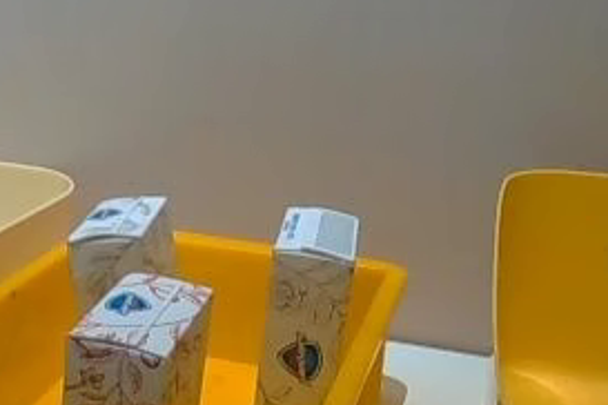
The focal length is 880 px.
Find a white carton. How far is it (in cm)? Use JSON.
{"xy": [315, 252], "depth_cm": 37.1}
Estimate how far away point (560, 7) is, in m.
0.439
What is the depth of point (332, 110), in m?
0.499
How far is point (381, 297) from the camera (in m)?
0.412
